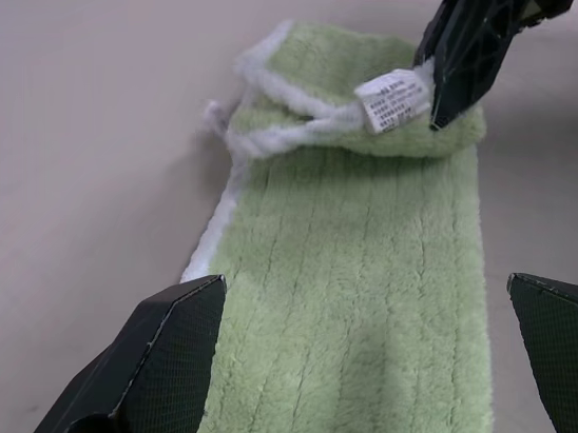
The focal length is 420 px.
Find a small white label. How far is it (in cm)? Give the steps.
Pixel: (393, 100)
Opposite edges: (388, 73), (408, 119)
Apparent size = √((408 - 388)² + (119 - 73)²) = 50 px
True size ≈ 2.0 cm
Distance from the camera = focal length × true size / apparent size = 420 × 2.0 / 50 = 16.8 cm
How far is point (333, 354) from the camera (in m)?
0.136
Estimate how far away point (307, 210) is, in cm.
17.6
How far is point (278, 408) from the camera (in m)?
0.124
